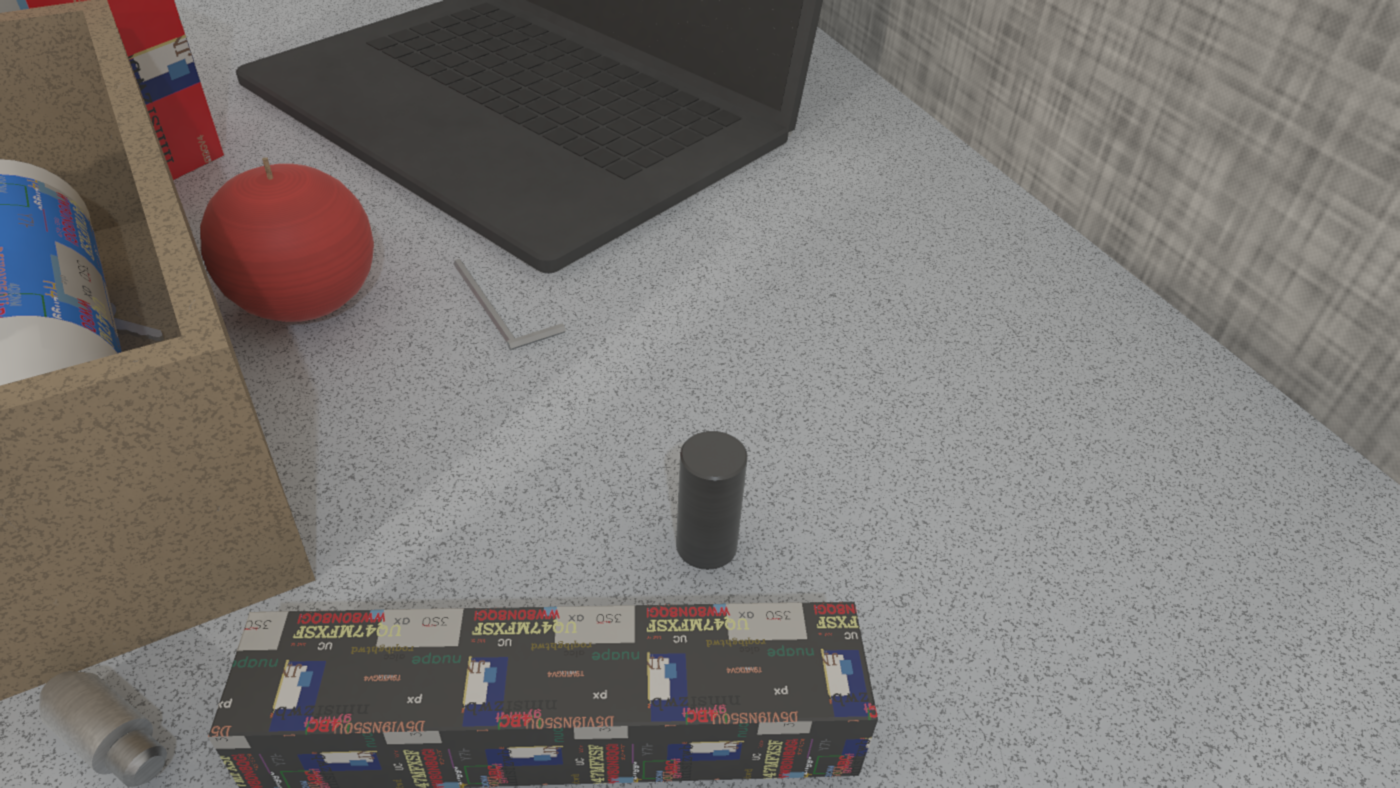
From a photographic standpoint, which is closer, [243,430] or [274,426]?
[243,430]

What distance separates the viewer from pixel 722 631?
326 mm

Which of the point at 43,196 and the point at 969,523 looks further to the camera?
the point at 43,196

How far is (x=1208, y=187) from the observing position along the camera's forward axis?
49.8cm

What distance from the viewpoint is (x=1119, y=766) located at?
340 millimetres

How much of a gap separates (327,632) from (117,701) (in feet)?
0.25

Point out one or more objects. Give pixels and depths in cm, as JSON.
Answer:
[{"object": "hex key", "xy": [498, 319], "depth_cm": 49.6}, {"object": "plug", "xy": [101, 727], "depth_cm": 31.2}]

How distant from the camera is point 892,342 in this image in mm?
504

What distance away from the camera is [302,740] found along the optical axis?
29.6 centimetres

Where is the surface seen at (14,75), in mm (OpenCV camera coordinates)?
(-334, -155, 475)

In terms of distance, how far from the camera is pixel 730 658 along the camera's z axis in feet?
1.04

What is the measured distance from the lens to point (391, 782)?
1.043 feet

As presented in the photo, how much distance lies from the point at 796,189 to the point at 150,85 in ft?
1.24

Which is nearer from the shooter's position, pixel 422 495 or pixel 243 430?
pixel 243 430

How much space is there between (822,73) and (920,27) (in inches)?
3.32

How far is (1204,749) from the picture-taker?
1.135ft

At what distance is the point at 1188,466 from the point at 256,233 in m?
0.44

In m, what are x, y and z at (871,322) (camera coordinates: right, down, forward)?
(0.091, -0.038, 0.516)
